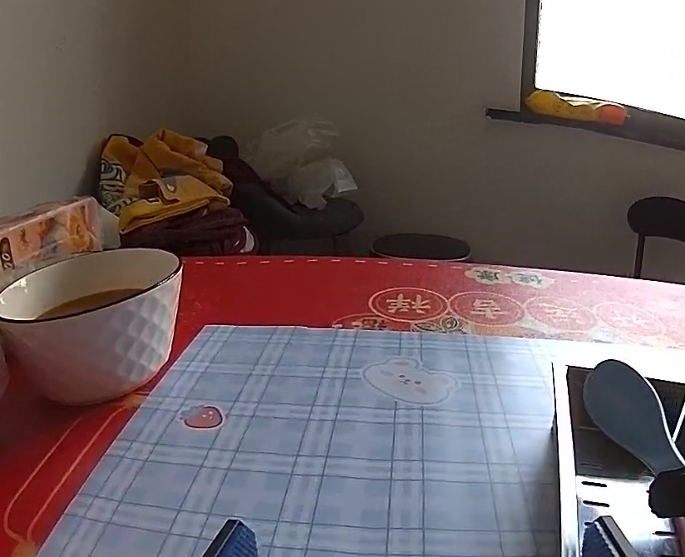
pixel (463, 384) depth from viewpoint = 329 millimetres
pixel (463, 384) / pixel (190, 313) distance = 260 millimetres
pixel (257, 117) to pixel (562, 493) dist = 1237 millimetres
